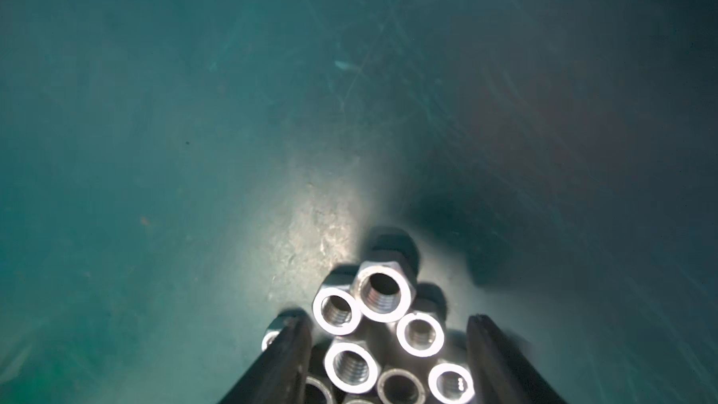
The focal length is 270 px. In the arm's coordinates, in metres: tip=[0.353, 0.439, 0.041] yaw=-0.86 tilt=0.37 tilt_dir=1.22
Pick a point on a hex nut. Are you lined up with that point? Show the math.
Hex nut: pixel (384, 284)
Going straight down, the gripper lands at: (388, 321)
Offset right in the image ≈ -0.004 m
Offset up in the image ≈ 0.011 m
Image right, in the arm's axes = (cos(yaw), sin(yaw)) = (cos(-0.86), sin(-0.86)) = (0.652, -0.758)
Image up, in the arm's axes = (-sin(yaw), cos(yaw)) = (0.758, 0.652)
Move = offset right × image right + offset up × image up = -0.004 × (0.652, -0.758) + 0.011 × (0.758, 0.652) = (0.006, 0.010) m
Goal = tip + move = (0.353, 0.439) + (0.006, 0.010) = (0.359, 0.449) m
Length of the move = √(0.006² + 0.010²) = 0.012 m
Lined up (within 0.02 m)? 0.012 < 0.02, so yes
